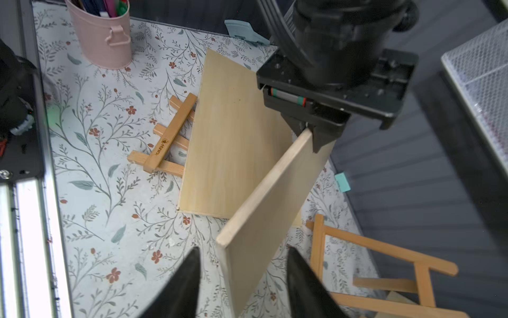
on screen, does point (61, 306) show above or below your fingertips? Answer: Below.
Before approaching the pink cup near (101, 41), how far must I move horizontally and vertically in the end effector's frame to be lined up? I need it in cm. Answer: 27.0 to the left, then 11.8 up
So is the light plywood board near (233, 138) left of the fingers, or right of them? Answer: left
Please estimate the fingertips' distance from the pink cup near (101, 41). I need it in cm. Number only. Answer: 43.3
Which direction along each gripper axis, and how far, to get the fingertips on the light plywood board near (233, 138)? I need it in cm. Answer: 3.4 to the left, then 7.1 down, then 34.8 forward
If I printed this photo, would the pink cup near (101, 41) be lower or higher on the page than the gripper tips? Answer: Higher.
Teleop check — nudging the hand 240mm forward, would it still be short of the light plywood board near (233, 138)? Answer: Yes.
